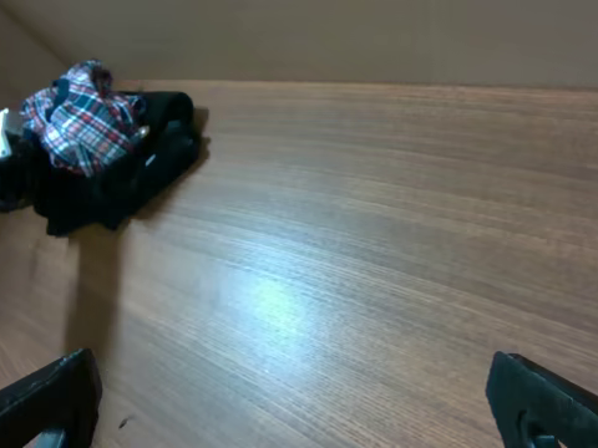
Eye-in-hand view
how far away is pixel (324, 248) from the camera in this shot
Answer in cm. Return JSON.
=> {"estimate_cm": 43.2}
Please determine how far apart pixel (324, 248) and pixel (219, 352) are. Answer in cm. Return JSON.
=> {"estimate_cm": 15.6}
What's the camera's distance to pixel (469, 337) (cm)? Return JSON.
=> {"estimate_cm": 33.2}
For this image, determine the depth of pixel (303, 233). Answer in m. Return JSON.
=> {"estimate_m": 0.453}
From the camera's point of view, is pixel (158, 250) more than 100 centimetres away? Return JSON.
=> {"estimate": false}
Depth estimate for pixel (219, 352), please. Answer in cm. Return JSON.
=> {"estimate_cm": 42.7}
